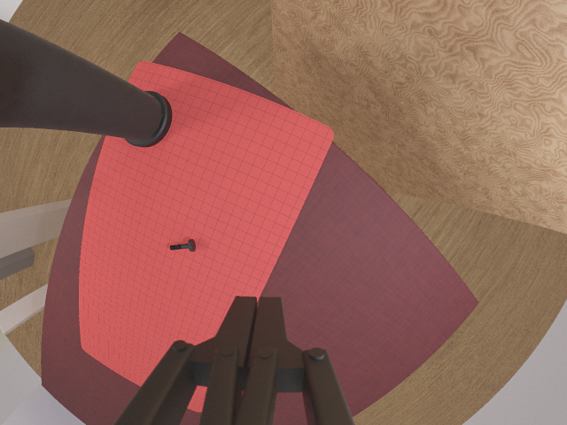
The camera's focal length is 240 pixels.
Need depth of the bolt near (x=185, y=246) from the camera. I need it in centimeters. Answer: 33.9 centimeters
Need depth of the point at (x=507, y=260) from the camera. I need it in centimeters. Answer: 140.3 centimeters
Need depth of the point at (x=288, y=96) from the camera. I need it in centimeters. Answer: 108.5 centimeters
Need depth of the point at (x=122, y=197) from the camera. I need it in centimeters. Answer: 33.9 centimeters
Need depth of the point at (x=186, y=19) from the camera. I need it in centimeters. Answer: 109.3 centimeters
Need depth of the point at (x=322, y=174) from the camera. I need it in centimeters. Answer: 34.1 centimeters
